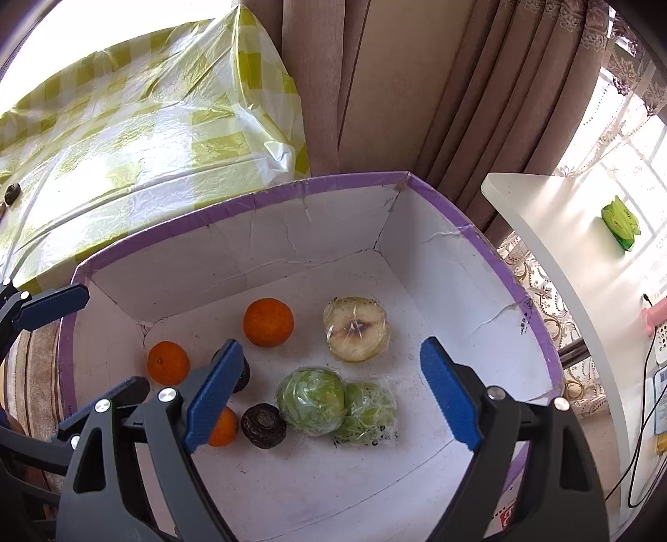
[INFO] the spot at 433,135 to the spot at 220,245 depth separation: 444 millimeters
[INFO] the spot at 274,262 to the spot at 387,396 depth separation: 52 millimeters
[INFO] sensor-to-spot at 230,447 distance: 171 millimeters
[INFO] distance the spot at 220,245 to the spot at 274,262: 65 millimeters
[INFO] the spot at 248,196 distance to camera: 172 millimeters
